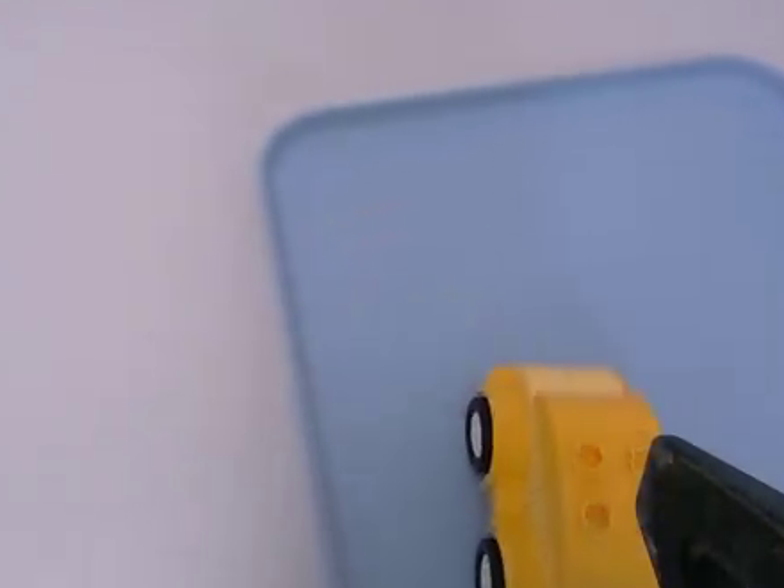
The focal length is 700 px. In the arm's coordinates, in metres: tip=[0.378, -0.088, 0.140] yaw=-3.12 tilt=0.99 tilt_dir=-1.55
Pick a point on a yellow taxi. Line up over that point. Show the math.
Yellow taxi: at (587, 476)
Spot straight below the gripper: (311, 578)
Error right in the picture ~ 0.081 m
Error up in the picture ~ 0.021 m
Picture right, in the arm's axes = (cos(yaw), sin(yaw)) = (cos(-3.12), sin(-3.12)) = (-1.000, -0.022)
Picture up, in the arm's axes = (-sin(yaw), cos(yaw)) = (0.022, -1.000)
Move = error right * picture right + error up * picture up = 0.081 * (-1.000, -0.022) + 0.021 * (0.022, -1.000) = (-0.081, -0.023) m
Target = tip + move = (0.378, -0.088) + (-0.081, -0.023) = (0.297, -0.111) m
Length of the move = sqrt((-0.081)**2 + (-0.023)**2) = 0.084 m
Lined up before the move (within 0.02 m)? 0.084 >= 0.02, so no
